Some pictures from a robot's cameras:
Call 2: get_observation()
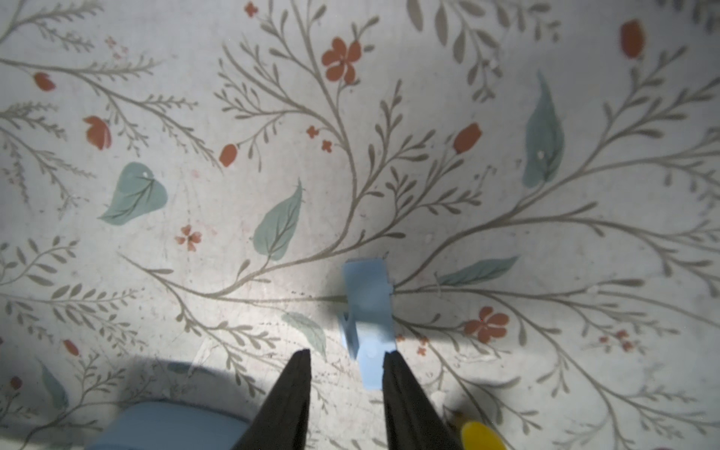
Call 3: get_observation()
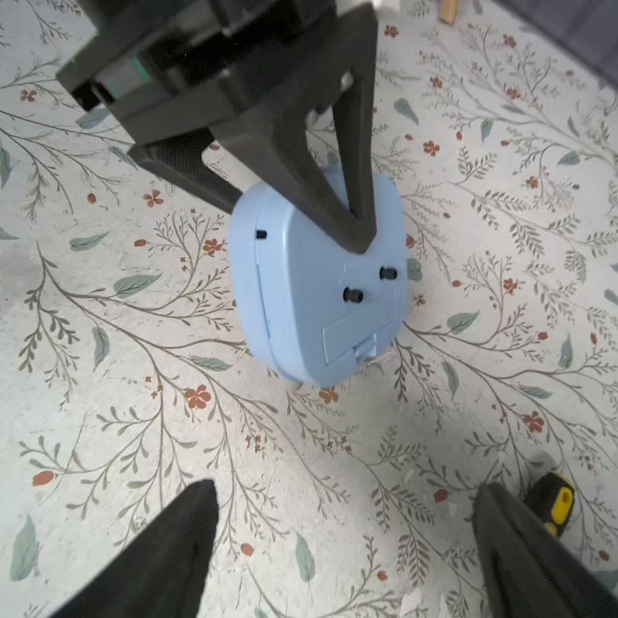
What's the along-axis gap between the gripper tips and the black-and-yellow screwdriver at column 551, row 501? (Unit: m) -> 0.094 m
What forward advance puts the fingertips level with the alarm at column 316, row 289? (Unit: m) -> 0.064 m
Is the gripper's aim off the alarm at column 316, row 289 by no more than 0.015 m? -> No
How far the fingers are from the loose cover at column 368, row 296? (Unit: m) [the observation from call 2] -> 0.024 m
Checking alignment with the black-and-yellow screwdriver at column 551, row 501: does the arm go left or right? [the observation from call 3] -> Right
